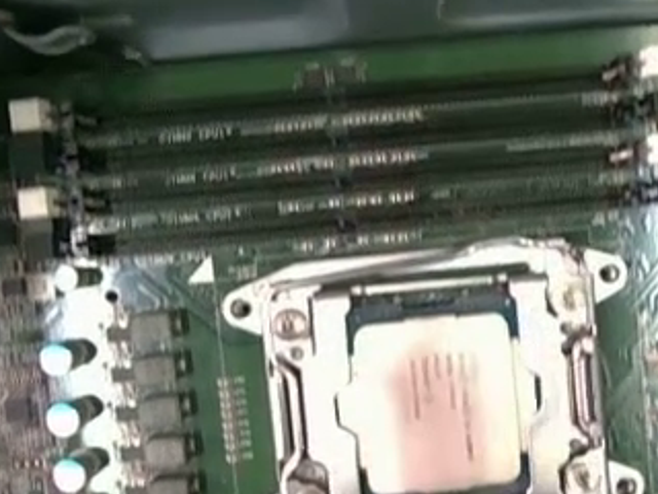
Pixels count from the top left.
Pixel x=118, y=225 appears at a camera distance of 0.21 m.
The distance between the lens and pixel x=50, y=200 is 0.20 m.
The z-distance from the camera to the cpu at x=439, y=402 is 0.20 m.
